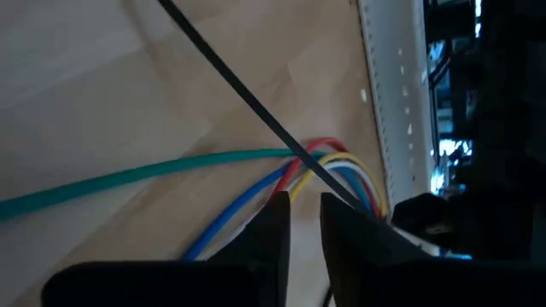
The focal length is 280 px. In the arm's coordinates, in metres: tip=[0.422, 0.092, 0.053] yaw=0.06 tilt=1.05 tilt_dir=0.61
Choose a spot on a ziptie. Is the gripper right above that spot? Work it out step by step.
Ziptie: at (247, 97)
Spot straight below the gripper: (219, 196)
Offset right in the picture ≈ 0.013 m
Offset up in the picture ≈ 0.051 m
Picture right, in the arm's axes = (cos(yaw), sin(yaw)) = (cos(0.06), sin(0.06)) = (0.998, 0.060)
Picture up, in the arm's axes = (-sin(yaw), cos(yaw)) = (-0.060, 0.998)
Move = offset right · picture right + offset up · picture up = 0.013 · (0.998, 0.060) + 0.051 · (-0.060, 0.998) = (0.010, 0.052) m
Goal = tip + move = (0.422, 0.092) + (0.010, 0.052) = (0.432, 0.144) m
Length of the move = √(0.010² + 0.052²) = 0.053 m
Lined up (within 0.02 m)? 0.053 ≥ 0.02, so no
